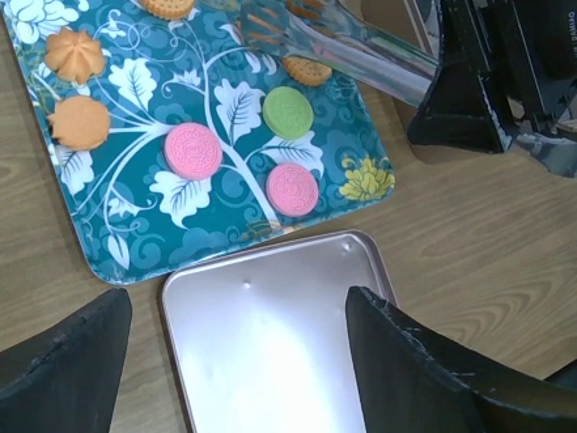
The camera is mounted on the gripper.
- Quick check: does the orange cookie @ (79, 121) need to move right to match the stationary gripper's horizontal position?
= Yep
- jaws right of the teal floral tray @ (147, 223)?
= Yep
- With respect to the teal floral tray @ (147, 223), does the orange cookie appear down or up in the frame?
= up
